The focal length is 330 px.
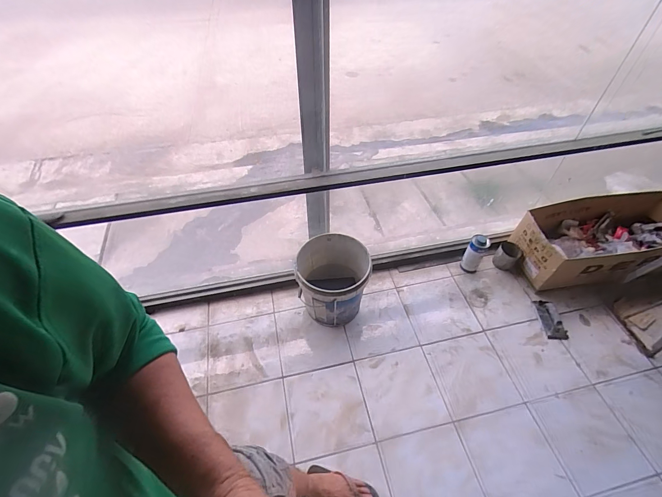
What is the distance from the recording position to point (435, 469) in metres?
1.166

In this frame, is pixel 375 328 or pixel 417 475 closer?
pixel 417 475

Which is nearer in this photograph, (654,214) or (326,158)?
(326,158)

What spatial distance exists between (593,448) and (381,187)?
2.110 m

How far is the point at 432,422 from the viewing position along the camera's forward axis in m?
1.258

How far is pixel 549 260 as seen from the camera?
59.51 inches

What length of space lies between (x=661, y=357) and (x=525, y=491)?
2.943 feet

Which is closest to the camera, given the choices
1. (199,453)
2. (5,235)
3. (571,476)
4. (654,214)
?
(5,235)

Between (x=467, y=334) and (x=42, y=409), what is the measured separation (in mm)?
1555

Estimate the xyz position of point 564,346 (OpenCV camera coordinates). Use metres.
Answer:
(1.007, 0.420, 1.458)

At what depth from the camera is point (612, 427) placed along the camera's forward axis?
4.181 feet

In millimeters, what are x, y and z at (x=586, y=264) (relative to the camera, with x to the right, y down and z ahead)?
(1122, 71, 1478)

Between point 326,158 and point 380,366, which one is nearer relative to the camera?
point 326,158

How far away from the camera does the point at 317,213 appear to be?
1.426 metres

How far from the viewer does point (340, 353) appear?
56.77 inches

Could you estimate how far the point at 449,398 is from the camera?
131.5cm

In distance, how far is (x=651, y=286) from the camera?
163.0 centimetres

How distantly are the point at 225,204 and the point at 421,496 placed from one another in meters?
1.190

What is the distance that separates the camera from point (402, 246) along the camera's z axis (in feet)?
5.845

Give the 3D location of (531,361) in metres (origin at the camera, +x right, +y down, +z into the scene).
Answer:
(0.849, 0.475, 1.430)

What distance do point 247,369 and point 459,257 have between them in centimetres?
116.4

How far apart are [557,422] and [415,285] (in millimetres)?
745

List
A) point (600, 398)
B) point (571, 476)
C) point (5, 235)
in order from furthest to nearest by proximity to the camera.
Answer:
point (600, 398), point (571, 476), point (5, 235)
